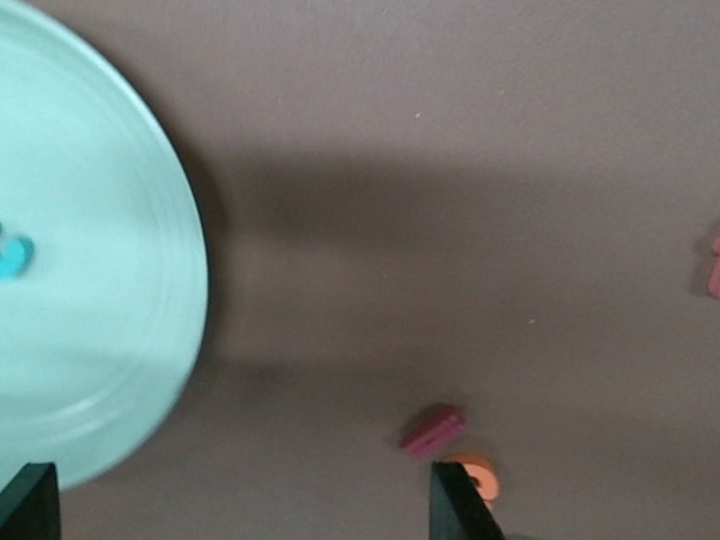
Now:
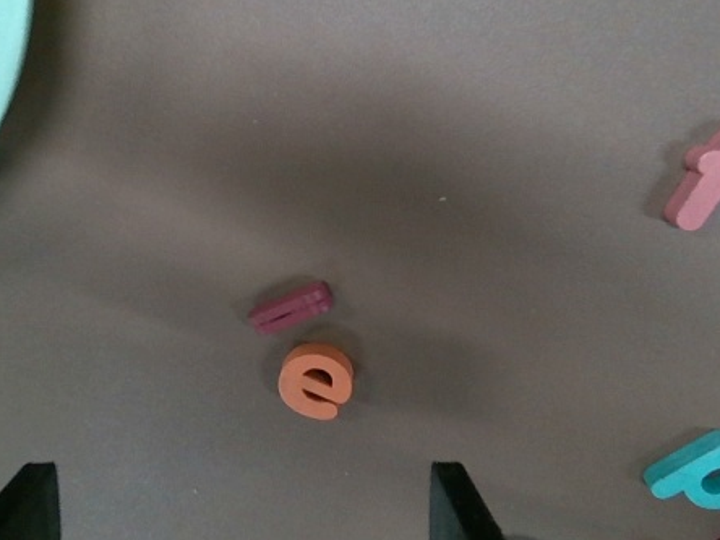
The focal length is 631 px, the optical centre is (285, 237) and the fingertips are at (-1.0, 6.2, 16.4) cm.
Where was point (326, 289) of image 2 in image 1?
[458, 411]
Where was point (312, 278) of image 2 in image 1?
[443, 404]
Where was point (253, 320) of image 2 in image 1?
[406, 449]
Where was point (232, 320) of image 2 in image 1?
[389, 452]
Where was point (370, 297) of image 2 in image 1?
[493, 408]
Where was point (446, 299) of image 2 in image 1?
[555, 395]
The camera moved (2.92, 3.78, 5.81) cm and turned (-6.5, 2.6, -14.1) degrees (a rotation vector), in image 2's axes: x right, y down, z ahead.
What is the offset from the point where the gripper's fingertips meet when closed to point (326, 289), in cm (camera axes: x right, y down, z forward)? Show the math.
In image 1: (458, 411)
Lens distortion: small
Corrected for the turn = (458, 411) rotated by (6.5, -2.6, 14.1) degrees = (387, 367)
Shift in y = 367 - 289 = 78 px
Pixels from centre = 367 - 237 = 130 px
Depth = (focal length × move down - pixels from centre × move ahead) / shift = (631 × 3.78 - 130 × 5.81) / 78 = (2385.18 - 755.3) / 78 = 1629.88 / 78 = 20.9 cm
Right of the camera = (x - centre x) × depth / focal length = (326 - 285) × 20.9 / 631 = 1.4 cm
Down from the camera = (y - centre y) × depth / focal length = (289 - 237) × 20.9 / 631 = 1.7 cm
From the fingertips = (right, down, depth) - fingertips = (1.4, 1.7, 20.9) - (-1.0, 6.2, 16.4) = (2.4, -4.5, 4.5) cm
Between the fingers? no
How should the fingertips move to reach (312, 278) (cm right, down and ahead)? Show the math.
In image 1: (443, 404)
Lens distortion: small
Corrected for the turn = (443, 404) rotated by (6.5, -2.6, 14.1) degrees = (374, 357)
Shift in y = 357 - 278 = 79 px
Pixels from centre = 357 - 237 = 120 px
Depth = (focal length × move down - pixels from centre × move ahead) / shift = (631 × 3.78 - 120 × 5.81) / 79 = (2385.18 - 697.2) / 79 = 1687.98 / 79 = 21.4 cm
Right of the camera = (x - centre x) × depth / focal length = (312 - 285) × 21.4 / 631 = 0.9 cm
Down from the camera = (y - centre y) × depth / focal length = (278 - 237) × 21.4 / 631 = 1.4 cm
From the fingertips = (right, down, depth) - fingertips = (0.9, 1.4, 21.4) - (-1.0, 6.2, 16.4) = (1.9, -4.8, 5.0) cm
Between the fingers? no
